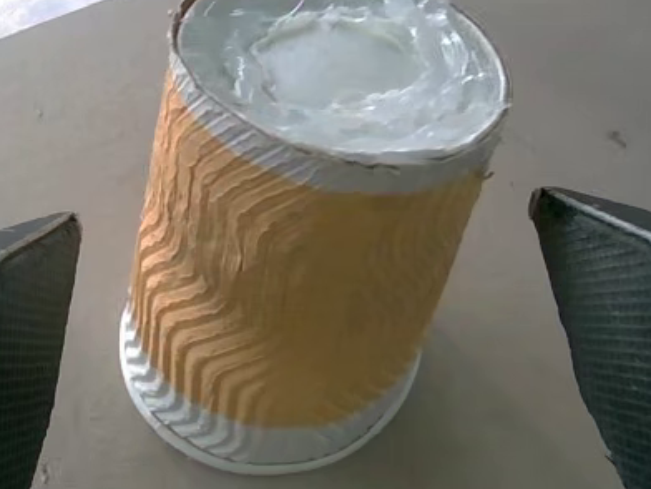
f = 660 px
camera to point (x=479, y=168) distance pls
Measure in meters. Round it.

It's roughly 0.10 m from the lens.

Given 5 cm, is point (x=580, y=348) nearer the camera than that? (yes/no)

No.

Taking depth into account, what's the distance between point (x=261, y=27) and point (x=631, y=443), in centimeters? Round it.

Best guess: 8 cm.

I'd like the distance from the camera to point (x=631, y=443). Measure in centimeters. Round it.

About 8 cm.

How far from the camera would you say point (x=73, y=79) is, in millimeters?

Around 199 mm.

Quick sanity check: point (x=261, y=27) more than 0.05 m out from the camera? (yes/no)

Yes.

